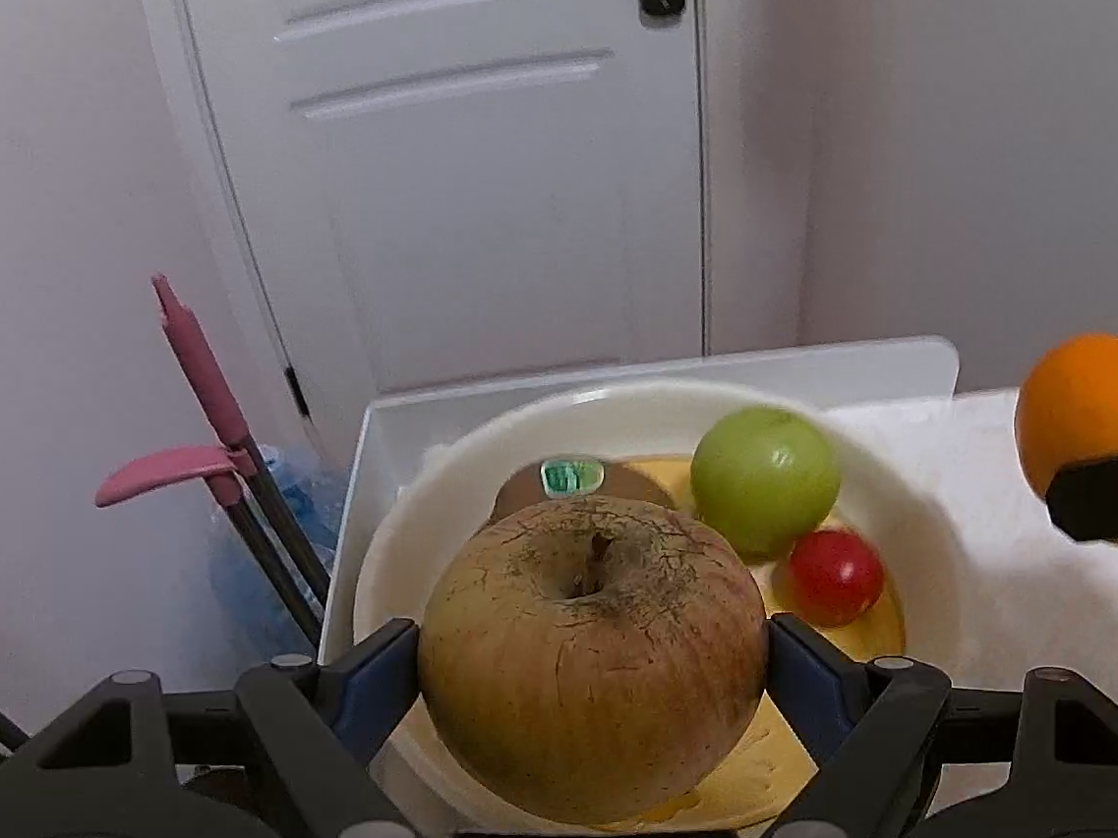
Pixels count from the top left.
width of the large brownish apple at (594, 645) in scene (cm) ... 6
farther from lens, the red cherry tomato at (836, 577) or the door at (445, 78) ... door
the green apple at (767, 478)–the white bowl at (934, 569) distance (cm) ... 7
